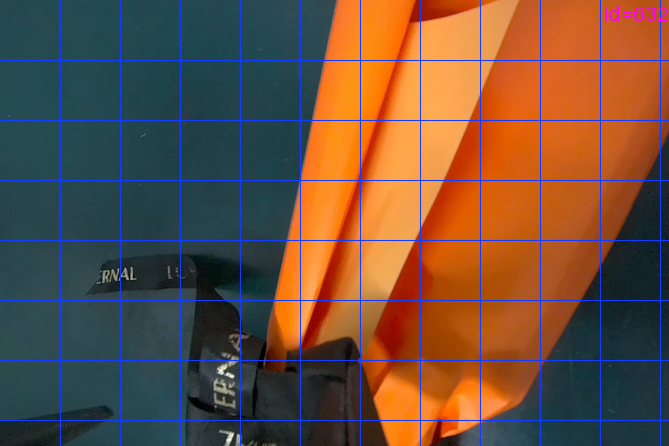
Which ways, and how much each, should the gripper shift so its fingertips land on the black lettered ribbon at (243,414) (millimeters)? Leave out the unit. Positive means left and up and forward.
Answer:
[37, -38, 14]
